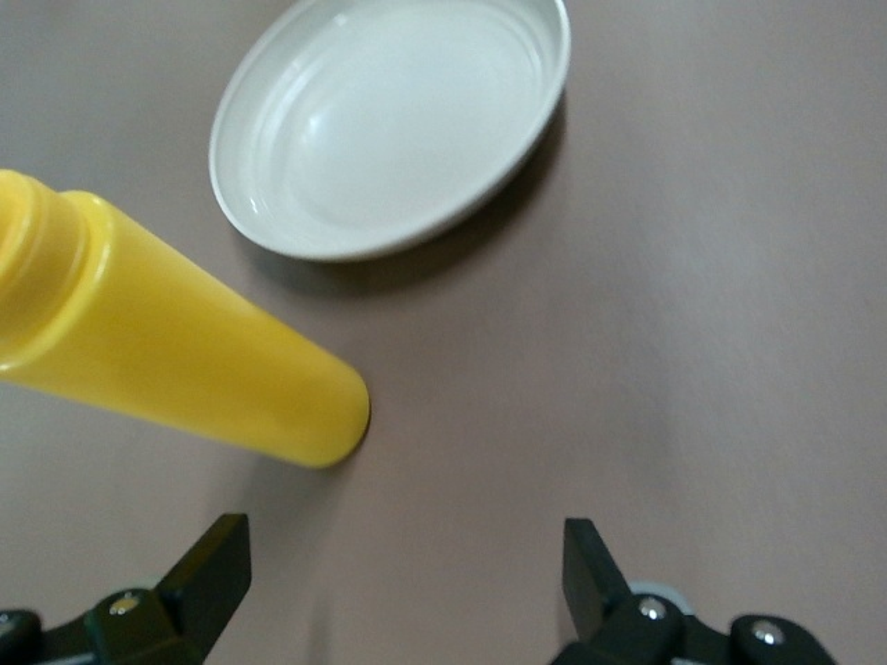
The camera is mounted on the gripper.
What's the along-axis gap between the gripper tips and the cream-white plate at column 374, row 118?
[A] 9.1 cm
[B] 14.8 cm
B
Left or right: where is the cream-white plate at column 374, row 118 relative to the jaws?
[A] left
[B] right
A
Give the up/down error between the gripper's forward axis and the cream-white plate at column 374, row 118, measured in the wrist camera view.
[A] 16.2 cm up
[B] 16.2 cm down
A
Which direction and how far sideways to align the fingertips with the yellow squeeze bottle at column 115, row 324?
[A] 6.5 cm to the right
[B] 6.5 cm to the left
B
